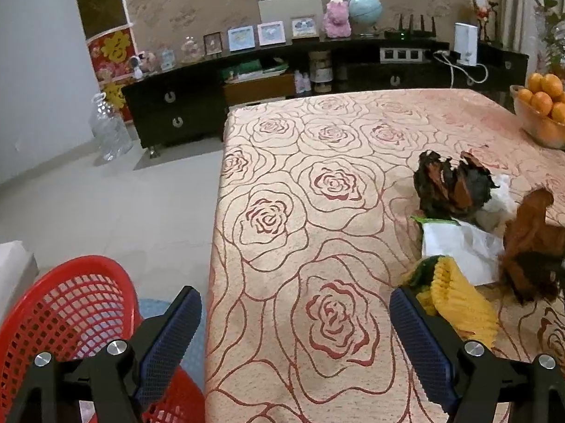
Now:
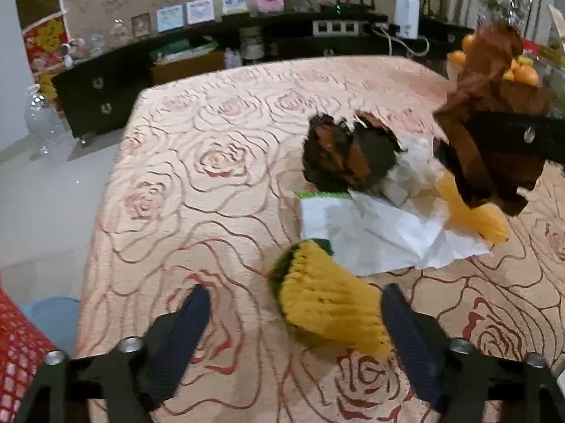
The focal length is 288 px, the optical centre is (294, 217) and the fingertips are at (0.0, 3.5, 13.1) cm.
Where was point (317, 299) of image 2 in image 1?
[458, 301]
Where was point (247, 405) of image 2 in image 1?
[383, 391]
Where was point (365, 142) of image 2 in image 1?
[469, 179]
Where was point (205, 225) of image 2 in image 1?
[332, 242]
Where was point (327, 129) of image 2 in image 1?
[437, 166]
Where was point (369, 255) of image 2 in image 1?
[472, 270]
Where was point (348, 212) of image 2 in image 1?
[457, 235]
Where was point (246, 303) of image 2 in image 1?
[379, 308]
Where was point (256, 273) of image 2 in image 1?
[384, 283]
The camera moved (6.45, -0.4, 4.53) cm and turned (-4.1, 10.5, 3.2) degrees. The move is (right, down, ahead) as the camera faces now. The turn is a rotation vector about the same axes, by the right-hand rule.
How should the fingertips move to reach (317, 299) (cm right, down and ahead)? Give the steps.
In image 1: (458, 301)
Lens distortion: too large to triangulate
Depth ≈ 13.1 cm
Right of the camera = (x - centre x) · depth / focal length = (317 - 294) · 13.1 / 288 = 1.0 cm
Down from the camera = (y - centre y) · depth / focal length = (299 - 217) · 13.1 / 288 = 3.7 cm
Offset = (right, down, depth) - fingertips = (1.0, 3.7, 13.1) - (0.0, 3.5, 13.1) = (1.0, 0.2, 0.0) cm
If I closed now, would that point be between the fingertips? yes
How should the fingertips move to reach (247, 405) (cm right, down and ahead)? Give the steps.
In image 1: (383, 391)
Lens distortion: too large to triangulate
Depth ≈ 14.1 cm
Right of the camera ≈ -2.7 cm
Down from the camera ≈ 11.0 cm
Offset = (right, down, depth) - fingertips = (-2.7, 11.0, 14.1) - (0.0, 3.5, 13.1) = (-2.7, 7.5, 1.0) cm
If I closed now, would that point be between the fingertips? no
